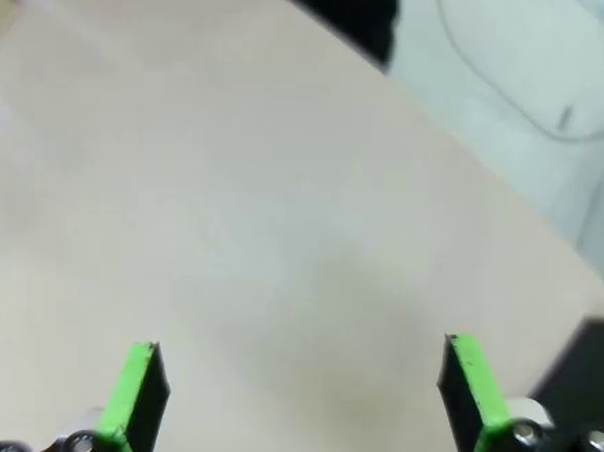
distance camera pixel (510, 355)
39.4 cm
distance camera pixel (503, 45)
138.5 cm
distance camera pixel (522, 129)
134.6 cm
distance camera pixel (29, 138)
41.8 cm
